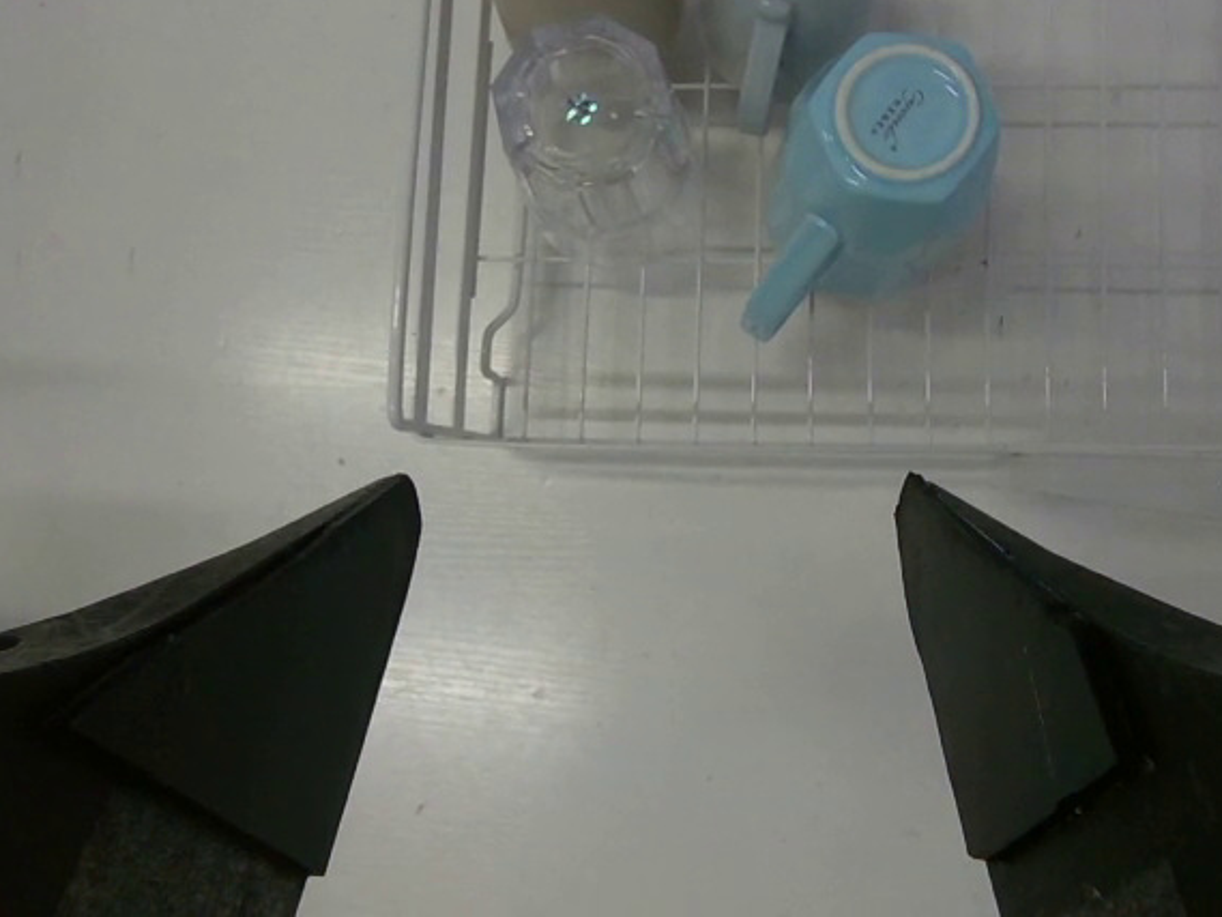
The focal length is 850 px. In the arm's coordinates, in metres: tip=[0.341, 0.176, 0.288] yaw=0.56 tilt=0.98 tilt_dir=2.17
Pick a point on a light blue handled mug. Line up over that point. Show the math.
Light blue handled mug: at (892, 144)
Where the gripper would land: (716, 490)
Error right in the image ≈ 0.064 m
Error up in the image ≈ 0.113 m
Image right, in the arm's axes = (cos(yaw), sin(yaw)) = (cos(0.56), sin(0.56)) = (0.847, 0.531)
Image up, in the arm's axes = (-sin(yaw), cos(yaw)) = (-0.531, 0.847)
Move = error right × image right + error up × image up = 0.064 × (0.847, 0.531) + 0.113 × (-0.531, 0.847) = (-0.006, 0.130) m
Goal = tip + move = (0.341, 0.176) + (-0.006, 0.130) = (0.335, 0.306) m
Distance to move = √((-0.006)² + 0.130²) = 0.130 m
Lined up before moving (within 0.02 m)? 0.130 ≥ 0.02, so no
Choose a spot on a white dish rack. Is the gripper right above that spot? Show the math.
White dish rack: at (1135, 336)
Where the gripper would land: (716, 490)
Error right in the image ≈ 0.210 m
Error up in the image ≈ 0.076 m
Image right, in the arm's axes = (cos(yaw), sin(yaw)) = (cos(0.56), sin(0.56)) = (0.847, 0.531)
Image up, in the arm's axes = (-sin(yaw), cos(yaw)) = (-0.531, 0.847)
Move = error right × image right + error up × image up = 0.210 × (0.847, 0.531) + 0.076 × (-0.531, 0.847) = (0.138, 0.176) m
Goal = tip + move = (0.341, 0.176) + (0.138, 0.176) = (0.479, 0.352) m
Distance to move = √(0.138² + 0.176²) = 0.224 m
Lined up (within 0.02 m)? 0.224 ≥ 0.02, so no
